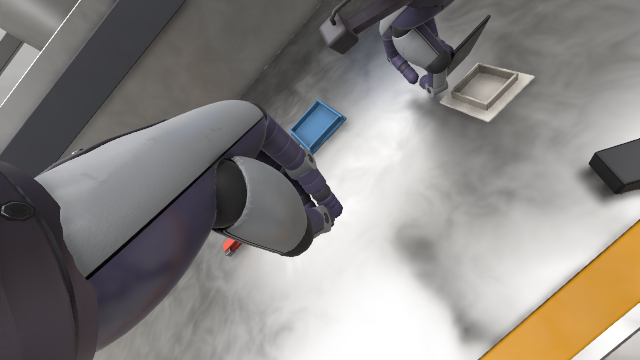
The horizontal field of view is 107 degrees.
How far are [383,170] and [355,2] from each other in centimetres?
48.3

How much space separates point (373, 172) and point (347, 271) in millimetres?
140

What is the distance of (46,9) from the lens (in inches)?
19.58

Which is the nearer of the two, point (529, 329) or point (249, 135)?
point (249, 135)

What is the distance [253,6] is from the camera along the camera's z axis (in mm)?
609

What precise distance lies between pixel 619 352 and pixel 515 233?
2.995ft

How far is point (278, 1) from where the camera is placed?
0.63 metres

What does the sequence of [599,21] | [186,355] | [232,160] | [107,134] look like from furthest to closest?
[107,134]
[186,355]
[599,21]
[232,160]

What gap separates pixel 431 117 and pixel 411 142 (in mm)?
44

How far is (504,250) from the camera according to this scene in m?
0.23

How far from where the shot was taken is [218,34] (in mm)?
605

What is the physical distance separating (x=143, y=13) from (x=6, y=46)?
0.48 m

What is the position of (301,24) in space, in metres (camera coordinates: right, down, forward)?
(-0.053, -0.447, 0.687)

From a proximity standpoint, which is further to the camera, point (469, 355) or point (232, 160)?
point (469, 355)

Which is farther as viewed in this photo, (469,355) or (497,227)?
(497,227)

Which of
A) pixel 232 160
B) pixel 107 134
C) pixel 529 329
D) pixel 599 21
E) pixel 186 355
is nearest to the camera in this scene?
pixel 232 160

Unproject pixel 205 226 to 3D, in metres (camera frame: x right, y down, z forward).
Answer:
(-0.032, 0.013, 0.068)

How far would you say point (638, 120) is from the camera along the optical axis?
215mm

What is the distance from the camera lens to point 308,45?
2.030 feet

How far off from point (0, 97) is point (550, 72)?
3.40 meters

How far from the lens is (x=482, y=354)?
0.675 feet

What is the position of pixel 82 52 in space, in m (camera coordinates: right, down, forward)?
(-0.496, -0.266, 0.499)

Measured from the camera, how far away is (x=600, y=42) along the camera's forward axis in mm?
257
